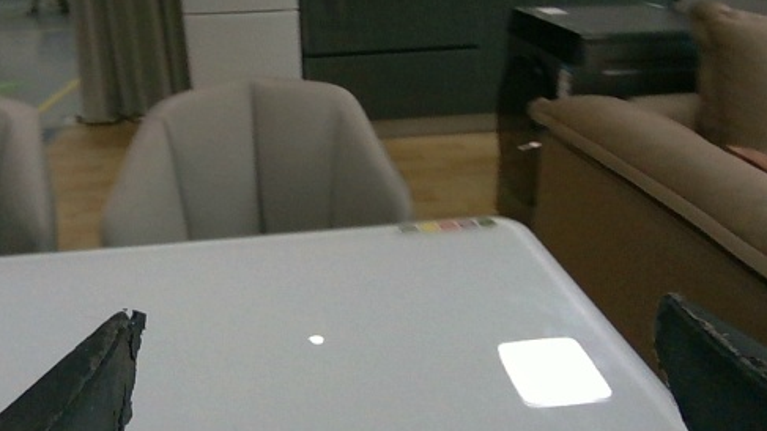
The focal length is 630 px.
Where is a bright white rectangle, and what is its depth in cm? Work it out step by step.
Pixel: (552, 370)
Endpoints: (511, 378), (594, 367)
Size in the image = sqrt((594 - 511)**2 + (378 - 367)**2) = 84 px
Real size ~ 8.3 cm
Distance from the camera = focal length * real size / size in the image = 630 * 8.3 / 84 = 62.2 cm
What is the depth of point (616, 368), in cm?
59.6
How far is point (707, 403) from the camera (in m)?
0.084
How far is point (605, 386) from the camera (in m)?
0.578
